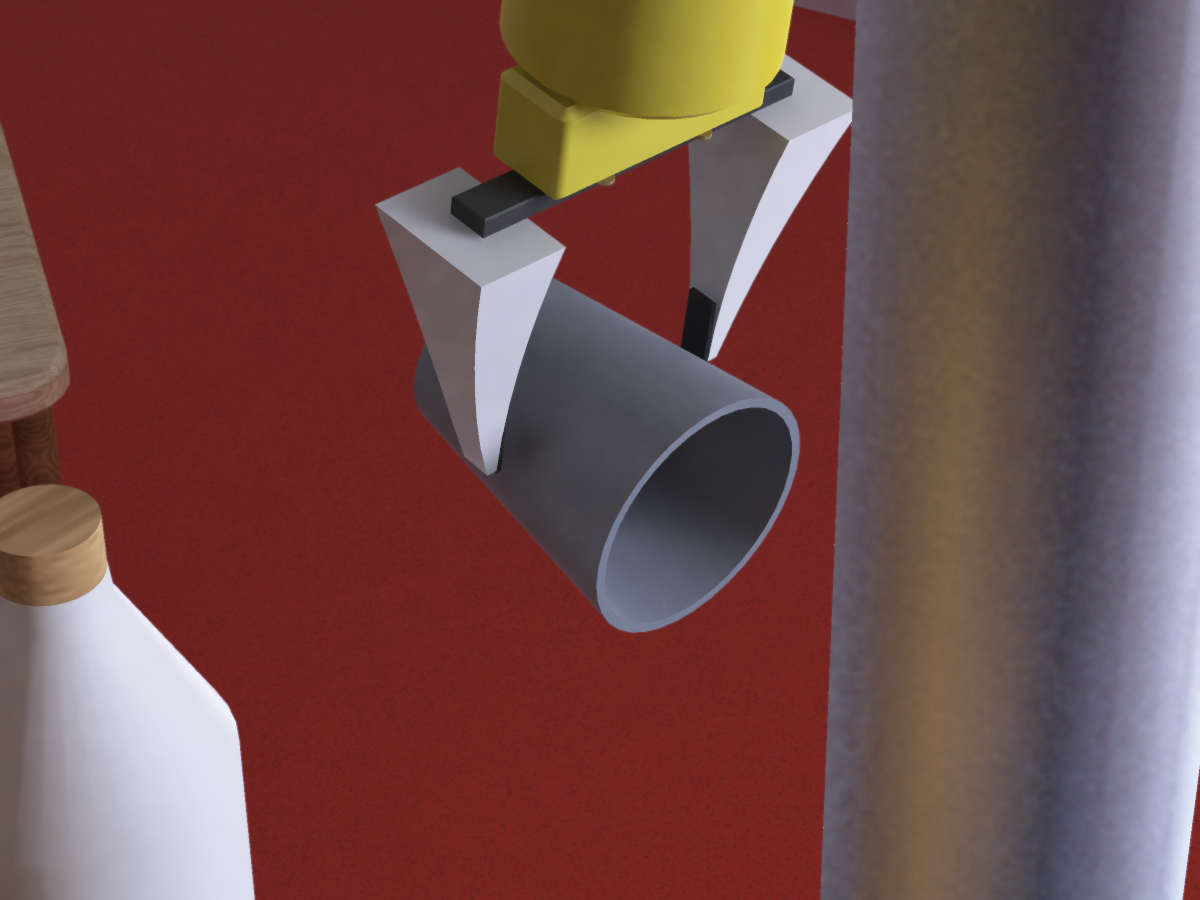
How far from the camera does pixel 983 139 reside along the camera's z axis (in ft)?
1.581

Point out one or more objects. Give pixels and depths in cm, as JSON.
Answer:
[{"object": "cup", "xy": [608, 443], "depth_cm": 85.4}]

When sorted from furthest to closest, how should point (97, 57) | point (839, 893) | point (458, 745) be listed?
point (97, 57)
point (458, 745)
point (839, 893)

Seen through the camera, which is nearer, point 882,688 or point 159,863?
point 882,688

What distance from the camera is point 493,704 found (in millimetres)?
2574

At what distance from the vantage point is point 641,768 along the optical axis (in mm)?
2512

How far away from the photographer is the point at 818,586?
2691 millimetres

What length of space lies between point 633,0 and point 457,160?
8.169 feet

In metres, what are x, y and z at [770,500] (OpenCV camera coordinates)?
(0.047, 0.014, 0.904)

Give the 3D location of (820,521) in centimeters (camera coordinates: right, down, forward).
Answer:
(18.6, 6.0, 276.3)

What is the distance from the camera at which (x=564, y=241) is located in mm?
3122

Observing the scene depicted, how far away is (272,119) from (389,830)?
107.0cm

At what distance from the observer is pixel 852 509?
54.5cm

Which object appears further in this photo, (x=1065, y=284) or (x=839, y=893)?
(x=839, y=893)

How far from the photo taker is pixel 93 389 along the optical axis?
2.930 m

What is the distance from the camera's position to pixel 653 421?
2.795 feet

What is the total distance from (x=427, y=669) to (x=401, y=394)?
0.384 m

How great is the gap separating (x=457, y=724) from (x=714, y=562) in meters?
1.664
